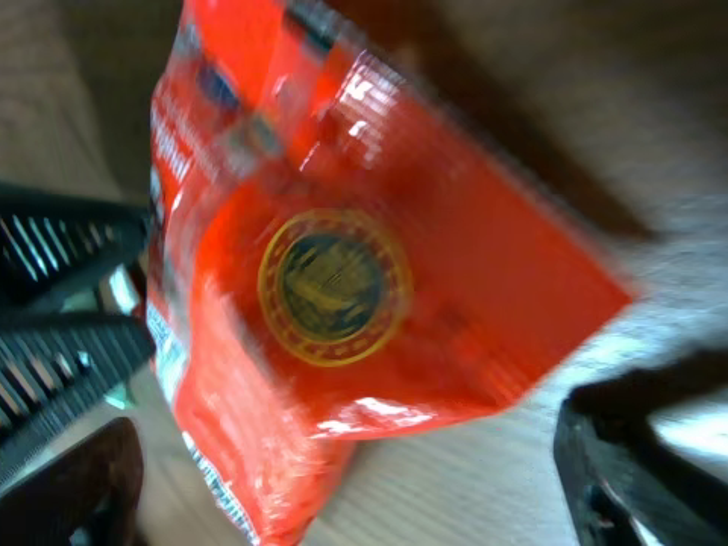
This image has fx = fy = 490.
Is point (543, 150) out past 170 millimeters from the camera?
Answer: No
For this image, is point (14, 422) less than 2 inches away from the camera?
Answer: No
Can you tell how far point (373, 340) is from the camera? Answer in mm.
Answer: Around 89 millimeters
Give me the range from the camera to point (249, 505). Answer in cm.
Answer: Around 12.7 centimeters
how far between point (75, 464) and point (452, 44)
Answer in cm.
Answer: Around 9.4 centimeters
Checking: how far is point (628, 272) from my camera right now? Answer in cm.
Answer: Around 8.1 centimeters
